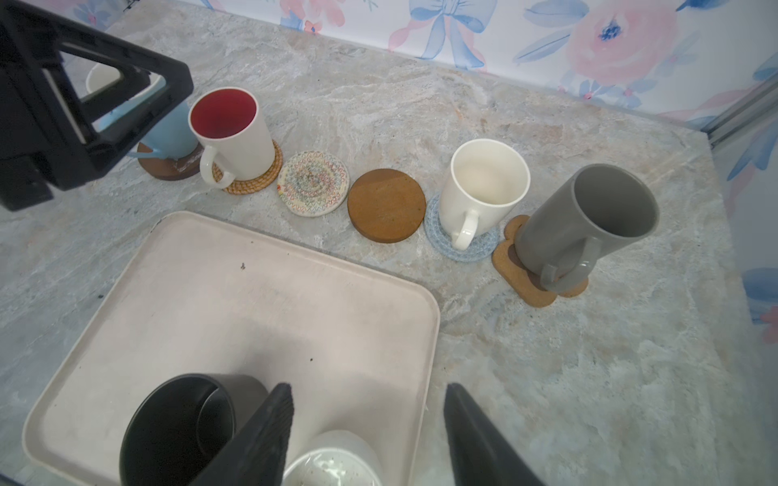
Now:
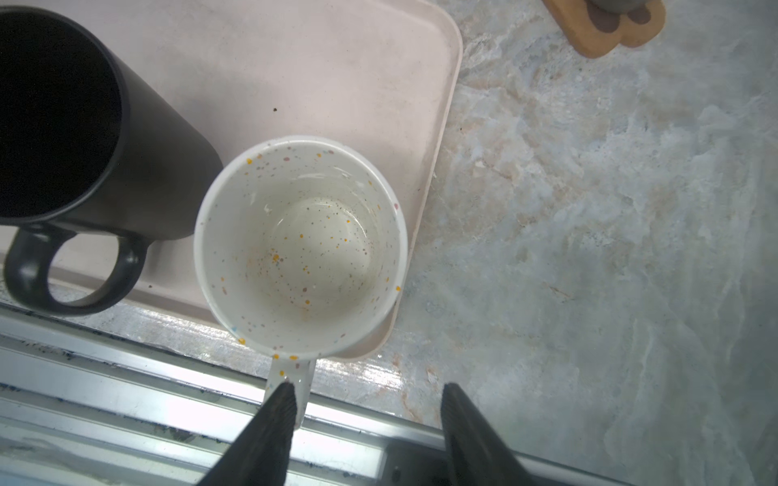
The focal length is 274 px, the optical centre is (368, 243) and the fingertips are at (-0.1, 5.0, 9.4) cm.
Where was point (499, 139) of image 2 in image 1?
[475, 375]
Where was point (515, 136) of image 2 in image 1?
[487, 373]
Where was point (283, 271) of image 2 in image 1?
out of view
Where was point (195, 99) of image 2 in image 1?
[259, 354]
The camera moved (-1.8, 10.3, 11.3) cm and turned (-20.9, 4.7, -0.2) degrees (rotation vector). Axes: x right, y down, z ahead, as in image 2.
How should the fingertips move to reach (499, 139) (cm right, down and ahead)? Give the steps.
Same point in image 1: (475, 375)
Lens distortion: small, but non-square pixels can throw off triangulation
Estimated depth ≈ 23.2 cm
Right of the camera ≈ 11.3 cm
Down from the camera ≈ -8.3 cm
From the fingertips = (right, down, depth) − fingertips = (11.3, -8.3, 23.2) − (-0.1, 5.0, 9.4) = (11.4, -13.3, 13.8) cm
Would closing now pinch that exact spot? no
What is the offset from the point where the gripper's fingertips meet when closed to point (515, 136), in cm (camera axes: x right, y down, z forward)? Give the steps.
Same point in image 1: (487, 373)
Lens distortion: small, but non-square pixels can throw off triangulation
Estimated depth ≈ 23.3 cm
Right of the camera ≈ 12.6 cm
Down from the camera ≈ -8.6 cm
From the fingertips = (right, down, depth) − fingertips = (12.6, -8.6, 23.3) − (-0.1, 5.0, 9.4) = (12.7, -13.6, 13.9) cm
Would closing now pinch that exact spot? no
